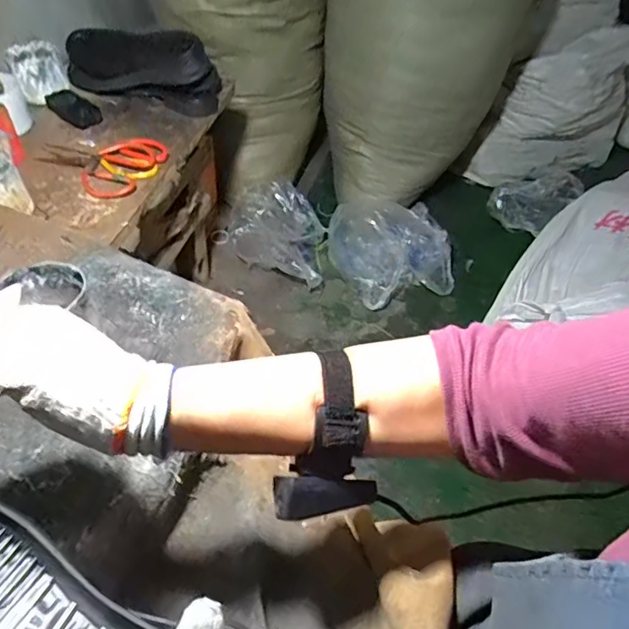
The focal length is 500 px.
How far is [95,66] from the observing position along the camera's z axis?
3.351 ft

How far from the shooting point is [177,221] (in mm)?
1027

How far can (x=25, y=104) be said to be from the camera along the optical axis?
0.940 metres

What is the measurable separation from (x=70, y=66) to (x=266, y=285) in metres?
0.659

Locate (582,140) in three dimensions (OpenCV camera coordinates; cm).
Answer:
(90.2, -58.5, 169.6)

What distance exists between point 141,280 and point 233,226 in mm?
874

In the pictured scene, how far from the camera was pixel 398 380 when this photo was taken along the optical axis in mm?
340

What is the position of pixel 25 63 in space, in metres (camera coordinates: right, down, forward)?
(-0.531, -0.461, 0.926)

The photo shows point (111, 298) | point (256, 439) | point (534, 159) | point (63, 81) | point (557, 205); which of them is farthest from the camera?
point (534, 159)

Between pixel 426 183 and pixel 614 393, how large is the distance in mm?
1405

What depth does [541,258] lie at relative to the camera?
130.9 cm

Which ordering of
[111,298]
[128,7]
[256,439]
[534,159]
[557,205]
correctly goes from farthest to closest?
[534,159] → [557,205] → [128,7] → [111,298] → [256,439]

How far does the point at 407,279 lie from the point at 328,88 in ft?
2.280

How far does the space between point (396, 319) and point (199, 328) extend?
2.798 ft

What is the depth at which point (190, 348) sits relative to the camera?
541 mm

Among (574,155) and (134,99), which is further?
(574,155)

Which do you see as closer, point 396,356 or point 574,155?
point 396,356

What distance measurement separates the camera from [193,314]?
1.925 feet

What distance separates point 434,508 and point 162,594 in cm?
31.5

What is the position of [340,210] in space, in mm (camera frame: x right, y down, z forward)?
(72, -289, 1403)

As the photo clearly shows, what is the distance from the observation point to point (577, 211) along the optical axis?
129.6 cm

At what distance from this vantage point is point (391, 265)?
1.398 meters

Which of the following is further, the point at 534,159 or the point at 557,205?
the point at 534,159
